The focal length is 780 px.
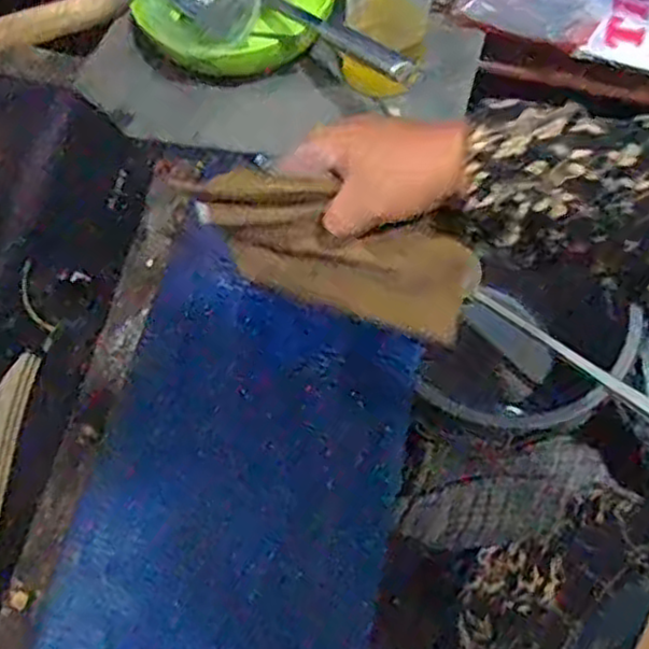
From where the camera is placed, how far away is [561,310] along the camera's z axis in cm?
43.3

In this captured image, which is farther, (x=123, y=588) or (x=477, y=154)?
(x=123, y=588)

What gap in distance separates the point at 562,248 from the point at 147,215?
0.345m

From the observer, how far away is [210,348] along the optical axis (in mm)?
581

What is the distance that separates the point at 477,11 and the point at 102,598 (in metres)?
0.554

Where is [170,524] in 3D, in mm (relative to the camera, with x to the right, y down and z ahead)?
(-103, 133, 543)

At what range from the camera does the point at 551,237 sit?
41.2 centimetres

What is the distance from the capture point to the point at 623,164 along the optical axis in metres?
0.372

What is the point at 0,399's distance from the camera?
0.520 m

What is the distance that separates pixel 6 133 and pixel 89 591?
321 mm

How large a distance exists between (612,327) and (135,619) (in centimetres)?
34.4

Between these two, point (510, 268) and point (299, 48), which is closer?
point (510, 268)

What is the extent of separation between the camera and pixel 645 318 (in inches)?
15.87

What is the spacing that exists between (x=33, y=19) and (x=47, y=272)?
19.4cm

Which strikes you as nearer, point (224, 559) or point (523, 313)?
point (523, 313)

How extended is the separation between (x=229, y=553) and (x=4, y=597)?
143mm

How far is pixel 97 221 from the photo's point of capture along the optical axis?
59.4 centimetres

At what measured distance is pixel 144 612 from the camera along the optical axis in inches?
20.47

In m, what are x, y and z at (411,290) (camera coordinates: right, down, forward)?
(0.056, -0.023, 0.500)

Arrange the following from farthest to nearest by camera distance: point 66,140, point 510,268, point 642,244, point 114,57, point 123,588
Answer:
point 114,57
point 66,140
point 123,588
point 510,268
point 642,244

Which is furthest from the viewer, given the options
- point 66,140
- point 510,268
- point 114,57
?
point 114,57

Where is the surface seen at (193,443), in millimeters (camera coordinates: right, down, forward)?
(-92, 82, 562)

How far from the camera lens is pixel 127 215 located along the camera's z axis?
1.990 feet
